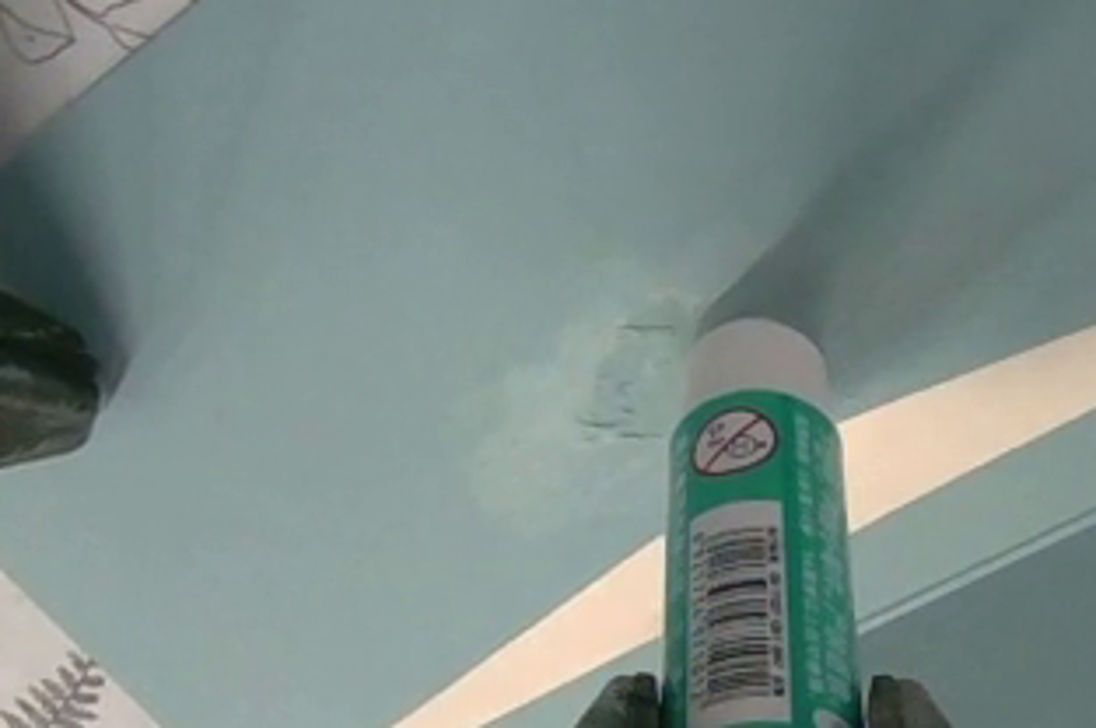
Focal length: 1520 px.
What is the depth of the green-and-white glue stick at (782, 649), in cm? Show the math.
Physical size ≈ 1.7 cm
Opposite edges: (667, 649), (852, 649)
Size in the image = 852 − 667 = 185 px
Depth = focal length × physical size ÷ size in the image = 1520 × 1.7 ÷ 185 = 14.0 cm
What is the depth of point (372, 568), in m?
0.209
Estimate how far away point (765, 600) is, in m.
0.144
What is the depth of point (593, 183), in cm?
17.5
